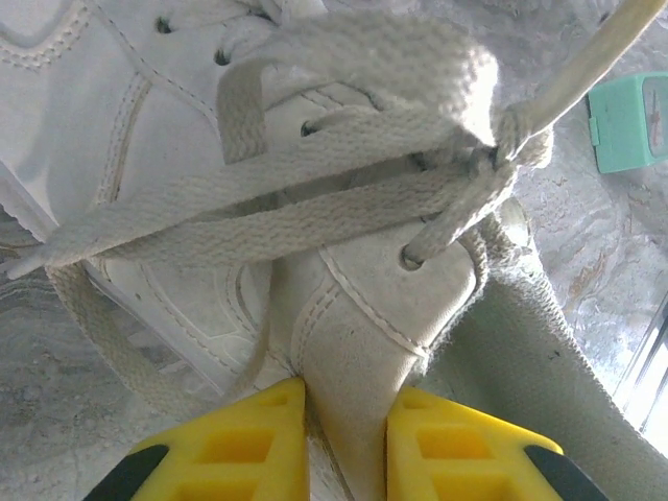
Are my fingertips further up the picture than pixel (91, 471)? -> Yes.
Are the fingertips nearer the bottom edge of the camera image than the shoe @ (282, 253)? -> Yes.
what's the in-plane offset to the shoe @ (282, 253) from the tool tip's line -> Slide 1.1 cm to the left and 4.2 cm up.
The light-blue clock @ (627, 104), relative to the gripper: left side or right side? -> Right, that's it.
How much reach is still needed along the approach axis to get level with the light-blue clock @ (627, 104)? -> 21.3 cm in the pointing direction.
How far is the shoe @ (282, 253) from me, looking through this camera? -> The depth is 6.9 cm.
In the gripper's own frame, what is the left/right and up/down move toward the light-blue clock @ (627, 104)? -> The sideways and vertical offset from the gripper's axis to the light-blue clock @ (627, 104) is 18.5 cm to the right and 4.4 cm up.
